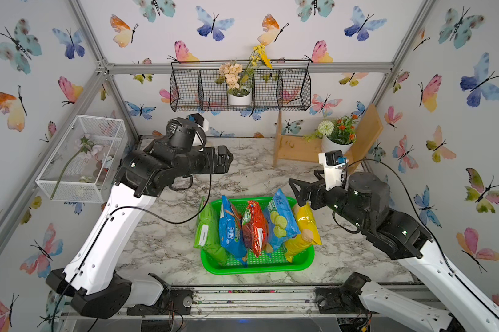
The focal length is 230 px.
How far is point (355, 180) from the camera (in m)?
0.47
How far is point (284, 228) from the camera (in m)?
0.73
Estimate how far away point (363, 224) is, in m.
0.49
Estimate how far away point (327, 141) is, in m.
0.97
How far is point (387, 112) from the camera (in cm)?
102.7
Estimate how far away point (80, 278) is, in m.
0.37
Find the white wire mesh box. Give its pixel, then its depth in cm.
(85, 168), 72.7 cm
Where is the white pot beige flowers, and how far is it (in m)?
(239, 90), 0.914 m
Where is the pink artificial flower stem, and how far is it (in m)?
(84, 146), 0.756 m
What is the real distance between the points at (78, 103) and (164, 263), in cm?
64.0
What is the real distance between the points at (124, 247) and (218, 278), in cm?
52.0
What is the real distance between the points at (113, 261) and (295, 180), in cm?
43.3
